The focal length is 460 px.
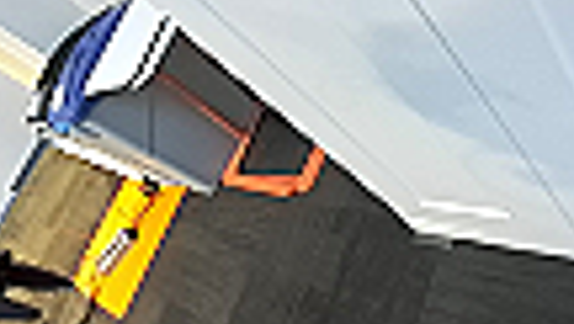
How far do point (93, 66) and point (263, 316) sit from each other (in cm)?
99.6

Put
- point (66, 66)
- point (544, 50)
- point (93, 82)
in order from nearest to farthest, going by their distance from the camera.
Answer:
point (544, 50) → point (93, 82) → point (66, 66)

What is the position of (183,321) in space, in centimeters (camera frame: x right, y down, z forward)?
(-36.6, 56.4, 162.0)

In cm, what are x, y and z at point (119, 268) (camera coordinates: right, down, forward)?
(-76.2, 48.5, 208.6)

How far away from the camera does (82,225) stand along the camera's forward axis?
2.61m

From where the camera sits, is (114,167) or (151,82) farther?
(114,167)

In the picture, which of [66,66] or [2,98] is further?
[2,98]

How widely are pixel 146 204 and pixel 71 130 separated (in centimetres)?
76.3

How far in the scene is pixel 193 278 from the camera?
66.98 inches

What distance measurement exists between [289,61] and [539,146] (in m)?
0.36

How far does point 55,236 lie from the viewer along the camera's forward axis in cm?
278.8

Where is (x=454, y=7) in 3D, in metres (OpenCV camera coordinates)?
(0.165, -0.152, 0.464)

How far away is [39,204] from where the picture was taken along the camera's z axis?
3.28m

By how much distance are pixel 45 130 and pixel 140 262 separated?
67.4 cm

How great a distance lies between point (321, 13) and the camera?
1.847ft

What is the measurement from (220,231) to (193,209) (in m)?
0.25

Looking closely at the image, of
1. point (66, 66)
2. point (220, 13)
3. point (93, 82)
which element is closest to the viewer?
point (220, 13)

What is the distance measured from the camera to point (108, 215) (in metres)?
2.43

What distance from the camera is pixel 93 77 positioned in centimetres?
150.1

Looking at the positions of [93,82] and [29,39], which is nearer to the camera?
[93,82]

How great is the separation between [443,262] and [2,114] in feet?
6.37

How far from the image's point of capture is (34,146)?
2160 millimetres

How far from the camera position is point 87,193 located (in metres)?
2.80
